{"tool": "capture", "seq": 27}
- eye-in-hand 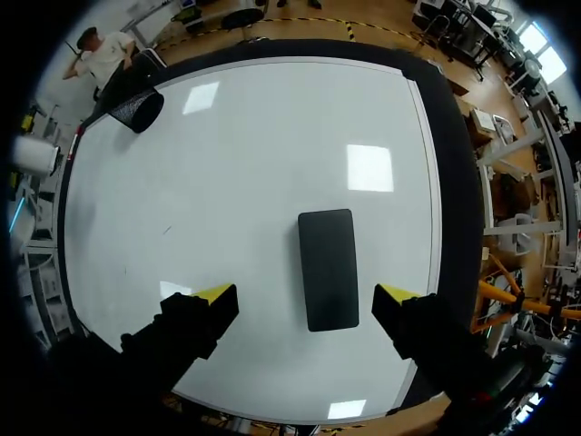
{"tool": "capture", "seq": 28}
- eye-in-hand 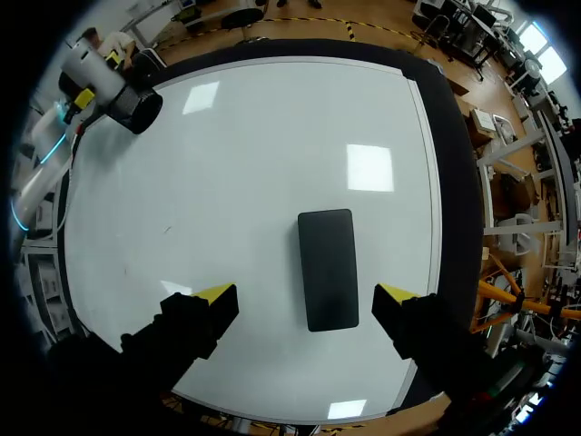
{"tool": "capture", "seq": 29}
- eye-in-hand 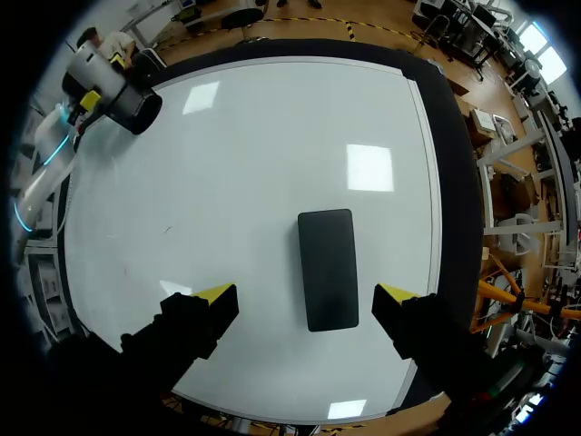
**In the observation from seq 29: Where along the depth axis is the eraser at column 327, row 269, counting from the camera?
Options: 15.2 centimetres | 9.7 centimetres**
15.2 centimetres

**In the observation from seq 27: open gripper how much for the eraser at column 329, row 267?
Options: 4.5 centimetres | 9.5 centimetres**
4.5 centimetres

